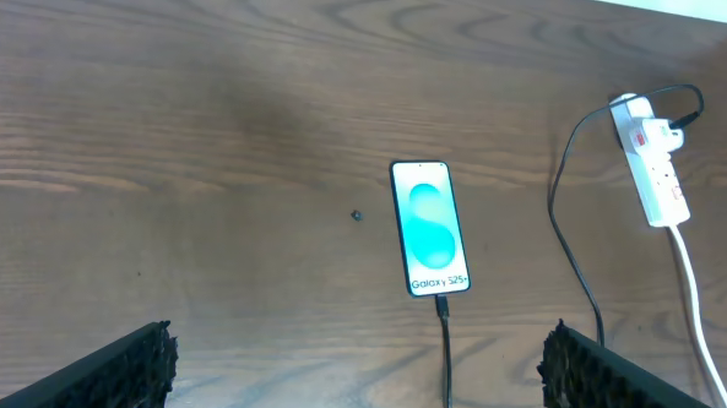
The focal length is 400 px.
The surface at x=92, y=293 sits 14 inches from the camera.
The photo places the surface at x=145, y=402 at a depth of 3 inches.
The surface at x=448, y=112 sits 21 inches from the camera.
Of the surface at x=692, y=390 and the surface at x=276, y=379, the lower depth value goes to the surface at x=276, y=379.
